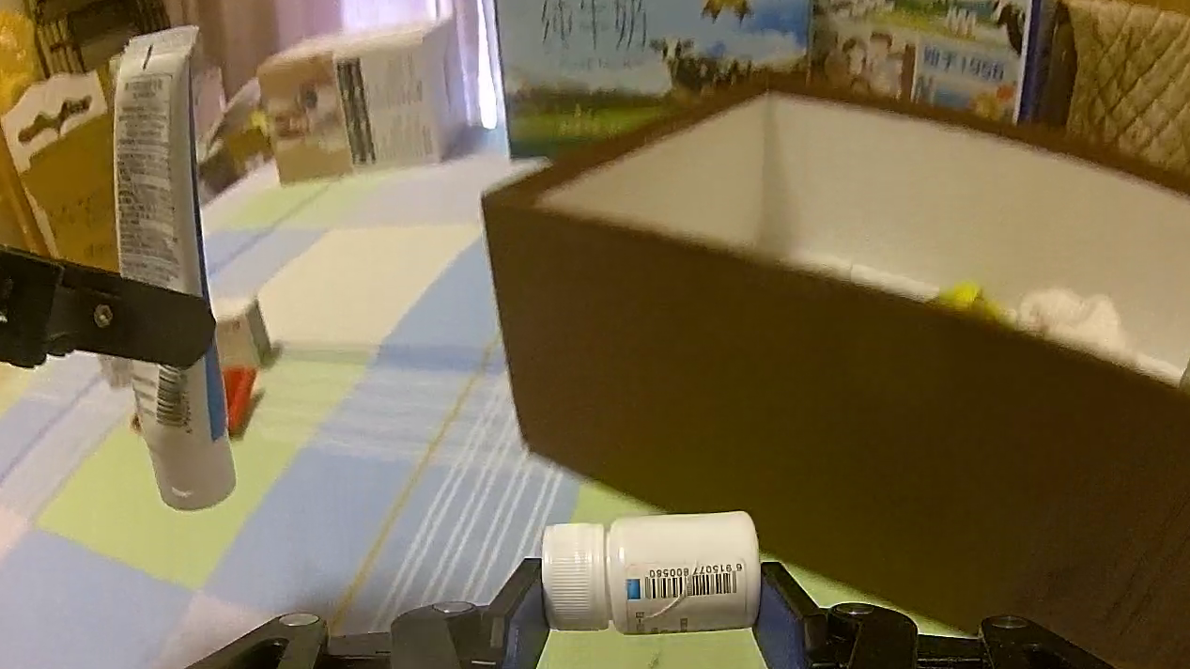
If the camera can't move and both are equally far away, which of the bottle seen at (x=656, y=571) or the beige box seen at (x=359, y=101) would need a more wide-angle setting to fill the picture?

The beige box.

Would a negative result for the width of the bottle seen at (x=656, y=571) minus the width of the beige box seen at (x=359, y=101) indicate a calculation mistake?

No.

